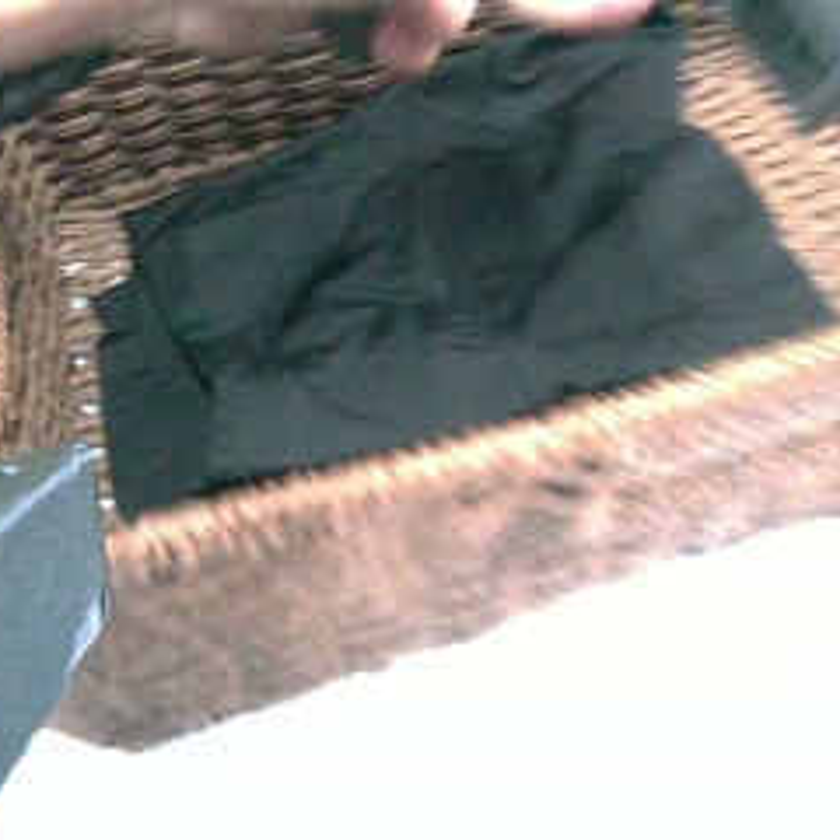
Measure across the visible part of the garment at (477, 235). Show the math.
True size ≈ 25.7 cm
Edges: (102, 343), (728, 164)
Size in pixels = √((728 - 102)² + (343 - 164)²) = 651 px
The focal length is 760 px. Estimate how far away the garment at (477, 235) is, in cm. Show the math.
Depth = focal length × true size / size in pixels = 760 × 25.7 / 651 = 30.0 cm
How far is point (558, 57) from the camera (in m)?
0.351
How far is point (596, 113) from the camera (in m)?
0.325
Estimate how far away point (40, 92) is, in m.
0.209
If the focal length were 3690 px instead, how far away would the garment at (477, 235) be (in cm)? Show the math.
Depth = focal length × true size / size in pixels = 3690 × 25.7 / 651 = 145.7 cm
